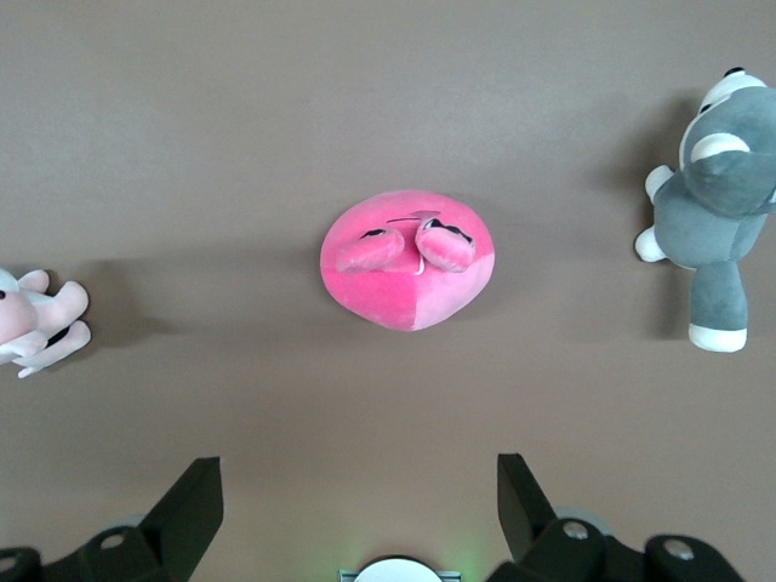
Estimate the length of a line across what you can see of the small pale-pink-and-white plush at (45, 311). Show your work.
Actual size ≈ 12.6 cm
Endpoints: (45, 270), (45, 367)
Size in the image = 367 - 270 = 97 px
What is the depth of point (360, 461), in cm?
65.8
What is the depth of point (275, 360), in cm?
63.0
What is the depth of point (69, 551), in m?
0.723
